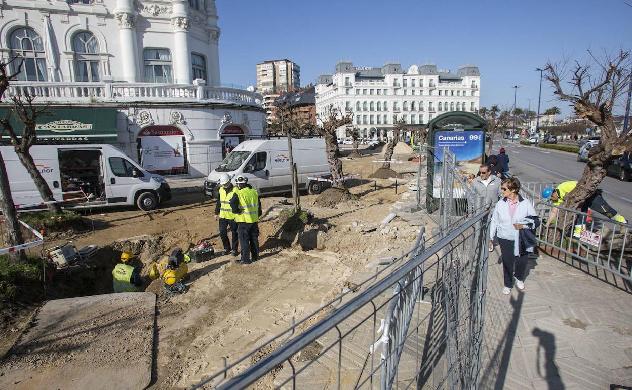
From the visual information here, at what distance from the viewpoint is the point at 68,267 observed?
7266 mm

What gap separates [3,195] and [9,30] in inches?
722

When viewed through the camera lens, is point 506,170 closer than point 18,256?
No

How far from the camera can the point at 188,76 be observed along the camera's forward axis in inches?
856

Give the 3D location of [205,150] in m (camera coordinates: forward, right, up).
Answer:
(20.56, -6.63, 2.69)

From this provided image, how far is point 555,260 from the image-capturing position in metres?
6.57

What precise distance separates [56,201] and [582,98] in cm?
1394

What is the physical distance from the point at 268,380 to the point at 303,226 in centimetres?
561

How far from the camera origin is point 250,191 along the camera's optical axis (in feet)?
24.1

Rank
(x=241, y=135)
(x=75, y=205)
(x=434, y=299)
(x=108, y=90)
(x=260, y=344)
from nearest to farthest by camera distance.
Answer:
(x=434, y=299) < (x=260, y=344) < (x=75, y=205) < (x=108, y=90) < (x=241, y=135)

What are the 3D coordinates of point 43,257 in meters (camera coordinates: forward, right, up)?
(6.96, -5.54, -1.27)

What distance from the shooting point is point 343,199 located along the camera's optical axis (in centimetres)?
1216

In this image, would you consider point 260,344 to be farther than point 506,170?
No

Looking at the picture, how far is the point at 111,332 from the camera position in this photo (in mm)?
4871

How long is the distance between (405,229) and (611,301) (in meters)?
4.24

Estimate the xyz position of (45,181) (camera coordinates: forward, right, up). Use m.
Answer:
(10.66, -8.41, 0.42)

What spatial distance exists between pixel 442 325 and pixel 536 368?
3.25 ft

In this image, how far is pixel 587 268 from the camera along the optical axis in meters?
6.05

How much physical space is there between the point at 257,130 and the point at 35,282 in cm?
1832

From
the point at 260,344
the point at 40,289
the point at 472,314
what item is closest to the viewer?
the point at 472,314

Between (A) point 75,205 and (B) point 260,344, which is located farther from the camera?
(A) point 75,205

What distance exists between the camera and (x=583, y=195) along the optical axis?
6855 mm

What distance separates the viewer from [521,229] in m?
4.86
